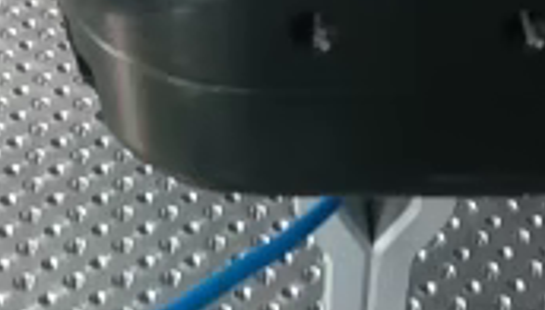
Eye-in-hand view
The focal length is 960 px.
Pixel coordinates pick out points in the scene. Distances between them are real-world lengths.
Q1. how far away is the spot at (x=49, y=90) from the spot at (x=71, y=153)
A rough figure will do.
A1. The distance is about 5 cm.

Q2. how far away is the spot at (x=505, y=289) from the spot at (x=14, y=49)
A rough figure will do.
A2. The distance is about 28 cm.

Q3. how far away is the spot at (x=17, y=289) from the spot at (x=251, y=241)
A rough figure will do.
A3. The distance is about 10 cm.

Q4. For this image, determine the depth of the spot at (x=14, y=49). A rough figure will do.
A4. It's 52 cm away.

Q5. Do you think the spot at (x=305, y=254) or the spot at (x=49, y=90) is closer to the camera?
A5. The spot at (x=305, y=254), it seems.

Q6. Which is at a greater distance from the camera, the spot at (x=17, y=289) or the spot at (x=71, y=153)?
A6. My answer is the spot at (x=71, y=153).

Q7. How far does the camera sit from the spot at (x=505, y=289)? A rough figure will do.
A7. About 41 cm.

